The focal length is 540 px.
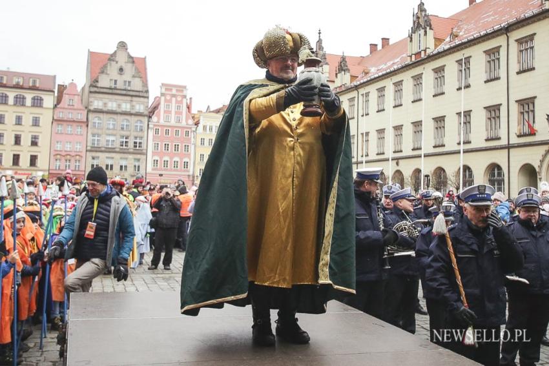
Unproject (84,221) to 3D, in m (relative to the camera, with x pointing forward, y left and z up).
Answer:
(7.07, 2.48, -0.51)

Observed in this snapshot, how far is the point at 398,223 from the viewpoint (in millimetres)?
6957

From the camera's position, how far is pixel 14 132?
237 feet

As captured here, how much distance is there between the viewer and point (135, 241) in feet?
42.1

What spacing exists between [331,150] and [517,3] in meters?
34.5

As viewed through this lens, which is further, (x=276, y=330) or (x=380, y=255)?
(x=380, y=255)

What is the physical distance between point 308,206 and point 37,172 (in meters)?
75.5

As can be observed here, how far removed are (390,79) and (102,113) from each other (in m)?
41.5

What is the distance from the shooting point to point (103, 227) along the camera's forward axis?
7.10 metres

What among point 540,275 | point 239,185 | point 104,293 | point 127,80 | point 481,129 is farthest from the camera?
point 127,80

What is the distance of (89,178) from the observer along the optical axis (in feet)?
23.5

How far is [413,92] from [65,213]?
3514 centimetres

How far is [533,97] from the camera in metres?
28.9

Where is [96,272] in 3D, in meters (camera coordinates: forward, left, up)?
(6.89, 2.27, -1.14)

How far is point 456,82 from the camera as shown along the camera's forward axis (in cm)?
3488

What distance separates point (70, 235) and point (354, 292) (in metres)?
4.77

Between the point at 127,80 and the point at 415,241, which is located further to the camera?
the point at 127,80

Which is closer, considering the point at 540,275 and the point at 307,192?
the point at 307,192

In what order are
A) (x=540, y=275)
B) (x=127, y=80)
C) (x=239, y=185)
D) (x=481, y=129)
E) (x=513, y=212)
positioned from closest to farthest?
(x=239, y=185) → (x=540, y=275) → (x=513, y=212) → (x=481, y=129) → (x=127, y=80)

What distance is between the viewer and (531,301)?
6.38 m

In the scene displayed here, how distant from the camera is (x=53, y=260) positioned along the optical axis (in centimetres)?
730

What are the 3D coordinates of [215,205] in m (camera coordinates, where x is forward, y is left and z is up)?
(3.35, 0.37, -0.14)

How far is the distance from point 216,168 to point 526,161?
29.3 meters
